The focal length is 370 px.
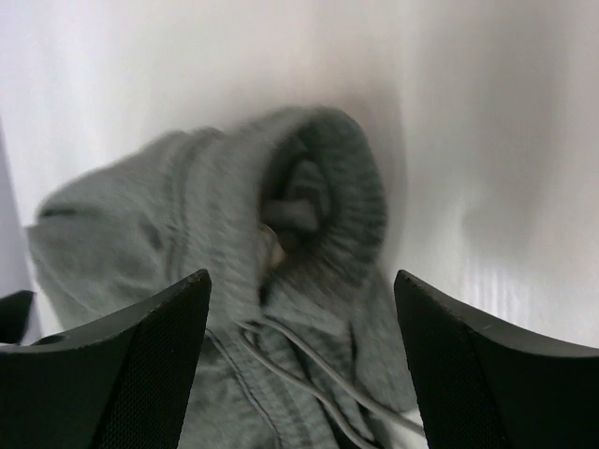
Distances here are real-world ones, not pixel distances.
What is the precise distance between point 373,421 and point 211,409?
120 millimetres

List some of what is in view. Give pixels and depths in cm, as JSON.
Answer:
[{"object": "grey shorts", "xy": [308, 187], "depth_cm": 22.7}]

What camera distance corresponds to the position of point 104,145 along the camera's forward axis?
0.438 meters

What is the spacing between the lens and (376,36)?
214 mm

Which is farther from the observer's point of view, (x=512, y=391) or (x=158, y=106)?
(x=158, y=106)

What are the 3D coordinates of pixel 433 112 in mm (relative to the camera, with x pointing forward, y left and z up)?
(202, -74, 68)

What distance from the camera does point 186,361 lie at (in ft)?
0.379

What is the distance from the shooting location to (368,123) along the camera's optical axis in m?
0.227

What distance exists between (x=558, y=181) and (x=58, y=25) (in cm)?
56.5

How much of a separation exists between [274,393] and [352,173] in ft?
0.545

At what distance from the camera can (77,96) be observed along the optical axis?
1.485ft

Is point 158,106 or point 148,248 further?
point 158,106

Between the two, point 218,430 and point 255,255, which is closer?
point 255,255

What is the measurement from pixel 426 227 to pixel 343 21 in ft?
0.464

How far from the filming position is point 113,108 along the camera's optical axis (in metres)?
0.411

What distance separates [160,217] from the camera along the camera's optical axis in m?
0.194

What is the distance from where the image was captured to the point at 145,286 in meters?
0.204

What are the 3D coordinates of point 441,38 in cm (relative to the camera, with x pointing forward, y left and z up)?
(19.2, -7.5, 10.6)
